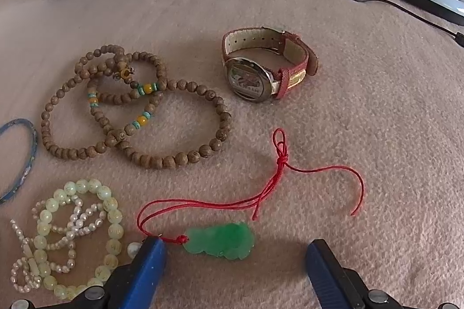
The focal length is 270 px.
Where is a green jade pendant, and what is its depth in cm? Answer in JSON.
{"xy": [233, 240], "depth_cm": 11.8}
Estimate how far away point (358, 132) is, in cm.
14.6
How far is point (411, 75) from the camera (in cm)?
17.1
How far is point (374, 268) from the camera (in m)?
0.111
